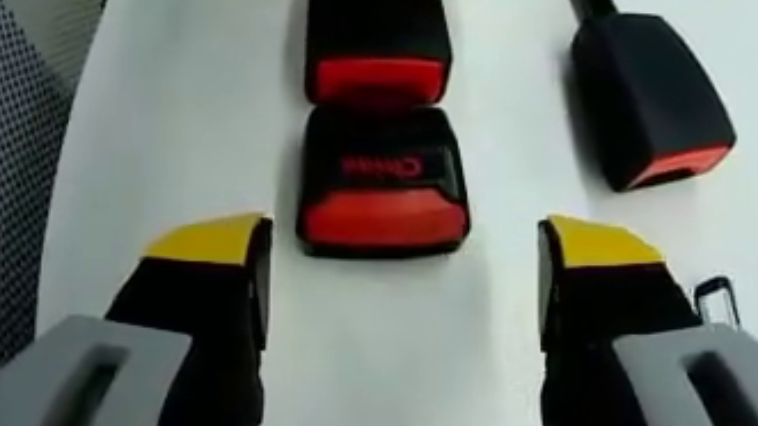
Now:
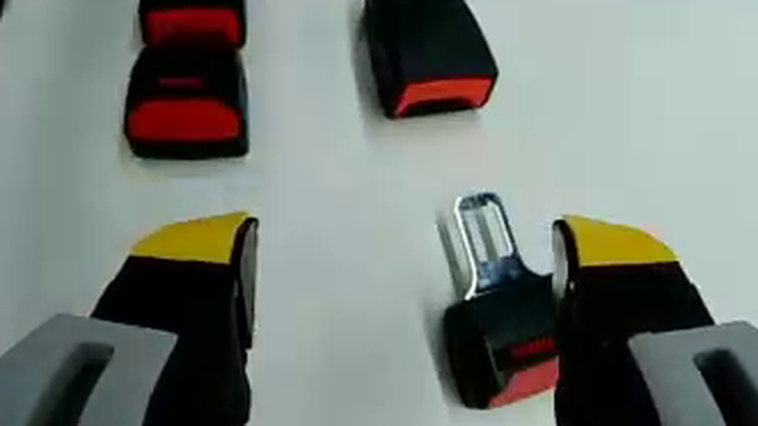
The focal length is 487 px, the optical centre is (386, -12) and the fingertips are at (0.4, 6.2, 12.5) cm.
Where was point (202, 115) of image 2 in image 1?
[412, 214]
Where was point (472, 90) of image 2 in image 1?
[704, 157]
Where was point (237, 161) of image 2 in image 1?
[440, 257]
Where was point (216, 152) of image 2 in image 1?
[420, 250]
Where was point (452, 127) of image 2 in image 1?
[668, 199]
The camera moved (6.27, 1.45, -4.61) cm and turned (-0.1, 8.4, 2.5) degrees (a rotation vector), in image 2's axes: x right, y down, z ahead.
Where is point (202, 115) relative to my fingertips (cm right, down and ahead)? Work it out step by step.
Same point in image 1: (412, 214)
Lens distortion: too large to triangulate
Estimated depth ≈ 17.4 cm
Right of the camera ≈ -7.1 cm
Down from the camera ≈ 4.9 cm
From the fingertips = (right, down, depth) - fingertips = (-7.1, 4.9, 17.4) - (0.4, 6.2, 12.5) = (-7.5, -1.3, 4.9) cm
Is that point where the fingertips would close? no
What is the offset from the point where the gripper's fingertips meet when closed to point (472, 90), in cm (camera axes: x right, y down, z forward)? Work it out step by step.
Same point in image 1: (704, 157)
Lens distortion: too large to triangulate
Estimated depth ≈ 21.1 cm
Right of the camera = (x - centre x) × depth / focal length = (472 - 386) × 21.1 / 487 = 3.7 cm
Down from the camera = (y - centre y) × depth / focal length = (90 - (-12)) × 21.1 / 487 = 4.4 cm
From the fingertips = (right, down, depth) - fingertips = (3.7, 4.4, 21.1) - (0.4, 6.2, 12.5) = (3.3, -1.8, 8.6) cm
Is that point where the fingertips would close? no
